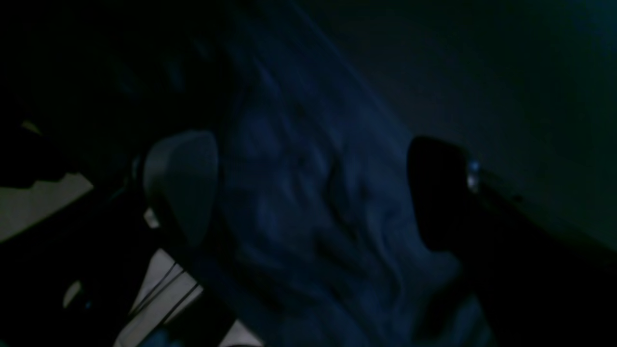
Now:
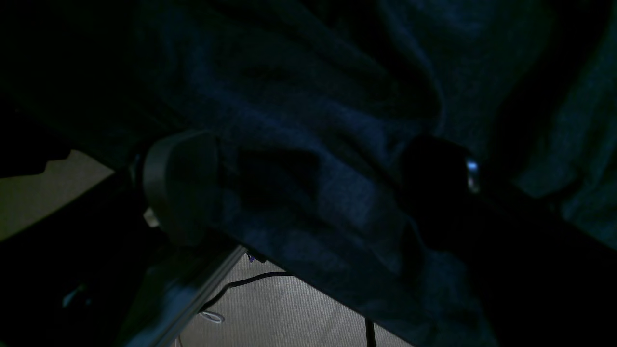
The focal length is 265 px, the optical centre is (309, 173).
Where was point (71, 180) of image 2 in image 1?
[43, 197]
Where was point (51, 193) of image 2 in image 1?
[16, 204]
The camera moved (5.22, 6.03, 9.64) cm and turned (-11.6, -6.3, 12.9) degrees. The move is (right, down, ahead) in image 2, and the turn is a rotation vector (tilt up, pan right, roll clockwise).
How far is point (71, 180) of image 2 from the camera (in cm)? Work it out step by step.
In image 1: (43, 197)
Lens distortion: small
Corrected for the turn = (43, 197) rotated by (11.6, 6.3, -12.9) degrees = (104, 193)
Parallax in x = 104 - 71 = 33 px
Pixels from centre = 104 - 309 = -205 px
Depth = (focal length * move right - pixels from centre * move ahead) / parallax = (265 * 5.22 - (-205) * 9.64) / 33 = (1383.3 - (-1976.2)) / 33 = 3359.5 / 33 = 101.8 cm
